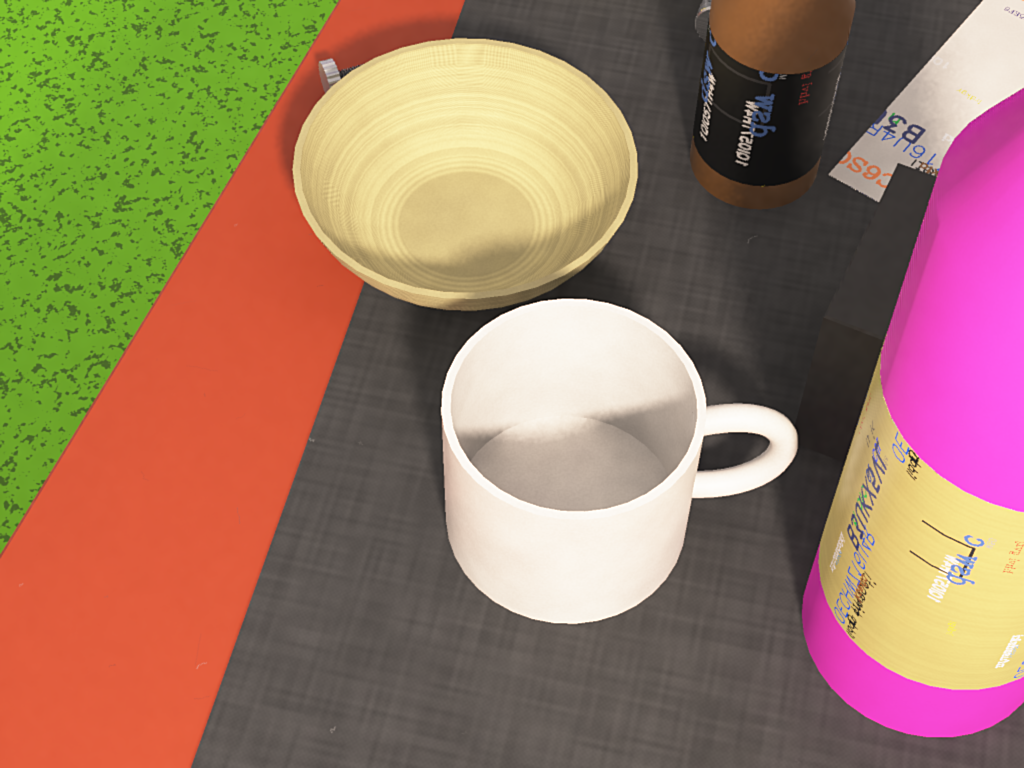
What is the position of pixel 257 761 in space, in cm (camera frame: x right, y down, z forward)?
(-8.8, 13.1, 60.5)

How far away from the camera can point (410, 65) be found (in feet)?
2.436

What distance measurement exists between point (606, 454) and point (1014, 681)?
17.4 cm

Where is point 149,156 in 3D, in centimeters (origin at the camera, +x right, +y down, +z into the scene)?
(-41.7, -26.2, 201.3)

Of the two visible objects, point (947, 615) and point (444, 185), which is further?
point (444, 185)

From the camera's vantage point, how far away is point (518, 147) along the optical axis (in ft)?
2.472

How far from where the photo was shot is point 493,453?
0.672m

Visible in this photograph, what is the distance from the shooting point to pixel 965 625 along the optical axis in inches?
21.37

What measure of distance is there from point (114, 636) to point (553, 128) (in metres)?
0.281

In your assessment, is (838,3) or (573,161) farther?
(573,161)

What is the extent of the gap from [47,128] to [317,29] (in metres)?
0.346

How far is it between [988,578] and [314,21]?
174.0 cm

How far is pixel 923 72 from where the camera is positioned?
2.604 feet

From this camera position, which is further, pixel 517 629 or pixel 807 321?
pixel 807 321

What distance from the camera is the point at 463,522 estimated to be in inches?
24.26

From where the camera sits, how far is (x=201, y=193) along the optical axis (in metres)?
1.982

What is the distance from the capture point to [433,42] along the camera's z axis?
742mm

